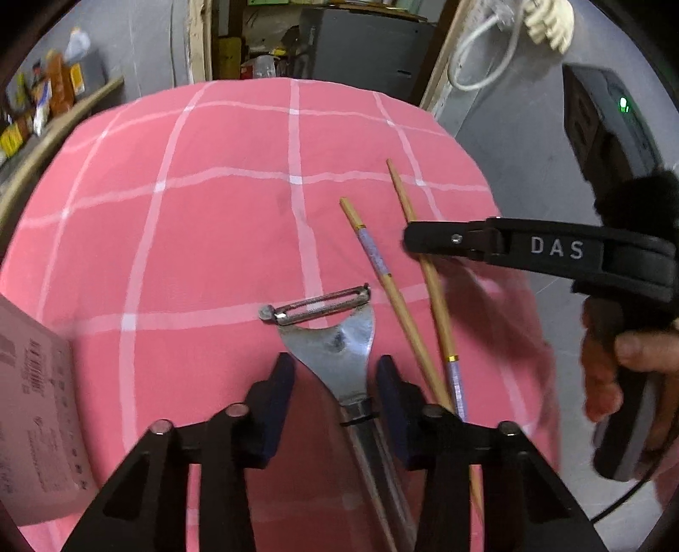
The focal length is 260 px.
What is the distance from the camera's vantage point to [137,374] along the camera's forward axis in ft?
0.329

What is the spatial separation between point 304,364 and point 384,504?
3.09 inches

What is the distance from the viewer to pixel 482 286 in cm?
15.6

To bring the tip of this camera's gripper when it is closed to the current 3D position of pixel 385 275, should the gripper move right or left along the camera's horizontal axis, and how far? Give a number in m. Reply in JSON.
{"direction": "right", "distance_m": 0.028}

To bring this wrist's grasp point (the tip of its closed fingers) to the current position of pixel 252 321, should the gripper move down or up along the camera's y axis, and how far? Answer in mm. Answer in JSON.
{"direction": "up", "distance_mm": 22}

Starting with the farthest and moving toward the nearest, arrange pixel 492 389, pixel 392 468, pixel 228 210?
1. pixel 228 210
2. pixel 492 389
3. pixel 392 468

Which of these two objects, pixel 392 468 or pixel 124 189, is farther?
pixel 124 189

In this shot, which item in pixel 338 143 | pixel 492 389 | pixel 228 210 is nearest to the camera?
pixel 492 389

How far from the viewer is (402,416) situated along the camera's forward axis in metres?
0.078

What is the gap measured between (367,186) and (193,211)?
123mm

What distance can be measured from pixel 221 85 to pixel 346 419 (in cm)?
34.4

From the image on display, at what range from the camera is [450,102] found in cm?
58.9

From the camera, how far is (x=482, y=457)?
0.062 meters

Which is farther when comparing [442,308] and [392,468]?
[442,308]

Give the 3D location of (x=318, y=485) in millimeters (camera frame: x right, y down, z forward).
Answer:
(-8, 87, 97)

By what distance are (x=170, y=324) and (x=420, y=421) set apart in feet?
0.405

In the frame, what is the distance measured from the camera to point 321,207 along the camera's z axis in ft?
0.536

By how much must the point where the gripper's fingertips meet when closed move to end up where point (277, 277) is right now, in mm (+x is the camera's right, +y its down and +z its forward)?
(-31, -45, 8)

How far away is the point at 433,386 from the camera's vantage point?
0.400 ft

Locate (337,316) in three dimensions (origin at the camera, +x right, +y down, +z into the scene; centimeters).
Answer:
(0.1, 1.0, 13.4)

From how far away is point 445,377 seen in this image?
127mm

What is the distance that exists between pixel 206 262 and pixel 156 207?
0.215ft

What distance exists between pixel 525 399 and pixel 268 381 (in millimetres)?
152

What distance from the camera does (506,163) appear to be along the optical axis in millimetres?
535

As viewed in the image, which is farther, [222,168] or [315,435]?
[222,168]

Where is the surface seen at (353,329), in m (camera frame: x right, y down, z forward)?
(0.009, 0.017, 0.130)

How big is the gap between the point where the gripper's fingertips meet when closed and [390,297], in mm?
47
